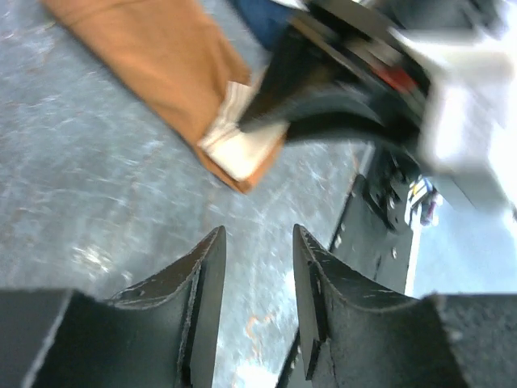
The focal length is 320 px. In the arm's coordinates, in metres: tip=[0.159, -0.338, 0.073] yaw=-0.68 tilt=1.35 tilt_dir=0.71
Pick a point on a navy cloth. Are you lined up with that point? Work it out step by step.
Navy cloth: pixel (266, 16)
Spot straight below the gripper: (193, 259)
Error right in the image ≈ 0.049 m
Error up in the image ≈ 0.240 m
Image right, in the arm's axes = (cos(yaw), sin(yaw)) = (cos(-0.68), sin(-0.68)) = (0.778, -0.629)
Image up, in the arm's axes = (-sin(yaw), cos(yaw)) = (0.629, 0.778)
Move = error right * image right + error up * image up = 0.049 * (0.778, -0.629) + 0.240 * (0.629, 0.778) = (0.189, 0.156) m
Target = tip + move = (0.159, -0.338) + (0.189, 0.156) = (0.348, -0.182) m
Length of the move = sqrt(0.189^2 + 0.156^2) = 0.245 m
Lined up (within 0.02 m)? 0.245 >= 0.02, so no
